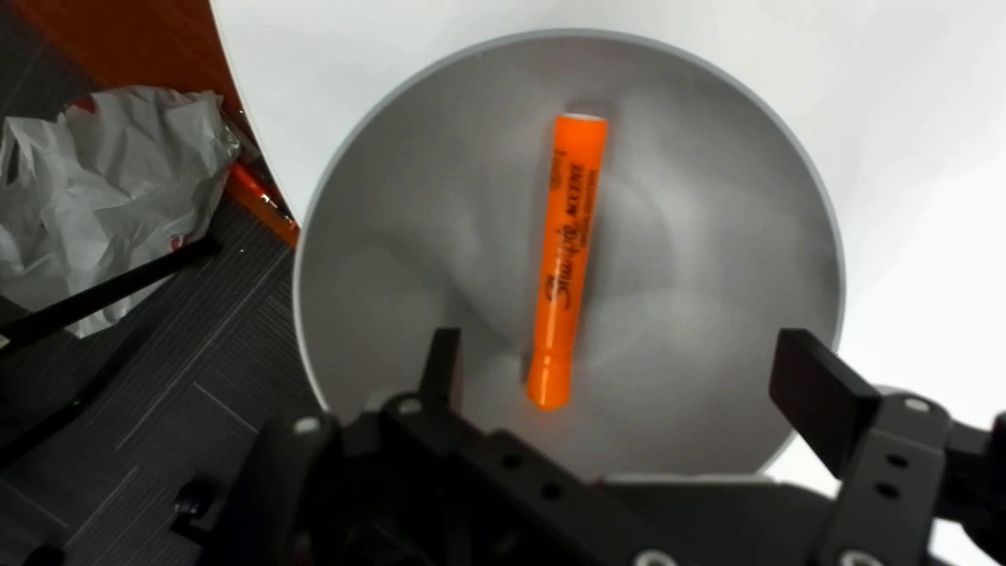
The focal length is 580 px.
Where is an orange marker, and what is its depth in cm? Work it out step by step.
Location: (568, 259)
Edges: (550, 410), (582, 115)
Size in the image = sqrt((582 - 550)^2 + (410 - 115)^2) = 297 px
Physical size ≈ 11.7 cm
Distance from the camera = focal length * physical size / size in the image = 580 * 11.7 / 297 = 22.8 cm
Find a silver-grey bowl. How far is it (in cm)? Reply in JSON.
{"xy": [708, 235], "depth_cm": 22.2}
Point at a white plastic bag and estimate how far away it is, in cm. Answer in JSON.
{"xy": [118, 189], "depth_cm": 75.5}
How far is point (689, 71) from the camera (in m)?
0.162
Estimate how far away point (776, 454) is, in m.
0.186
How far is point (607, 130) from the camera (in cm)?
21.4
